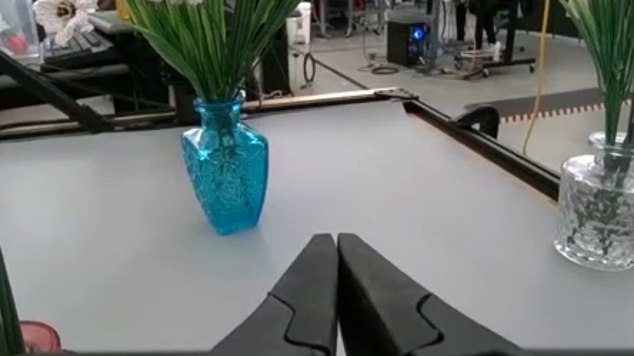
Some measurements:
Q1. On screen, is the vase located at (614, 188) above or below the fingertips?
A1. above

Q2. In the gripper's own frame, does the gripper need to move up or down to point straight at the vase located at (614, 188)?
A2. down

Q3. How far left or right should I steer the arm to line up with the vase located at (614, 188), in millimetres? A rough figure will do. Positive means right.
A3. +236

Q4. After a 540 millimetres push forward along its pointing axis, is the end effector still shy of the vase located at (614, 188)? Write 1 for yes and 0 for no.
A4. 0

